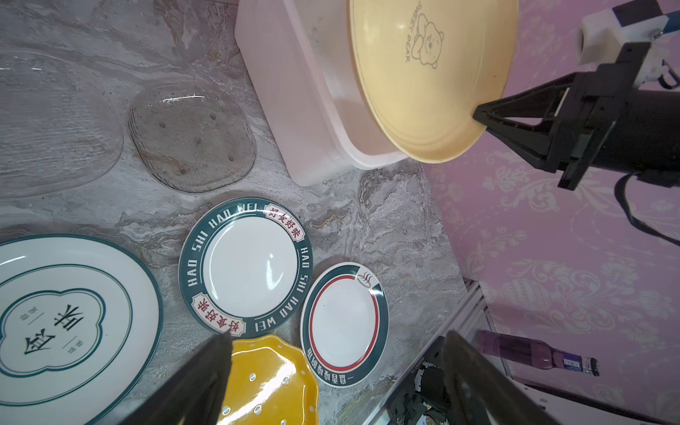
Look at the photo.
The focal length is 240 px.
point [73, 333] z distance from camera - 23.9cm.
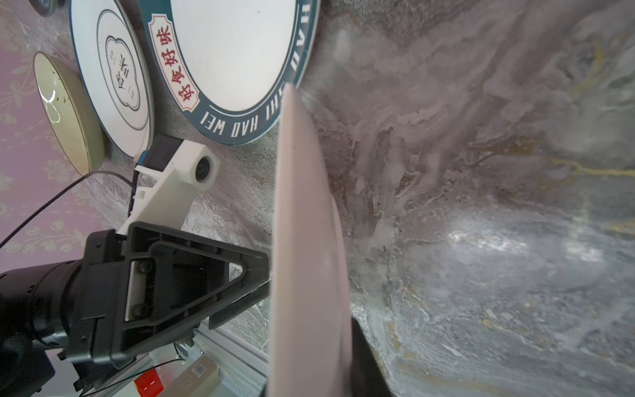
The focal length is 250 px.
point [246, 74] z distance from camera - 17.7cm.
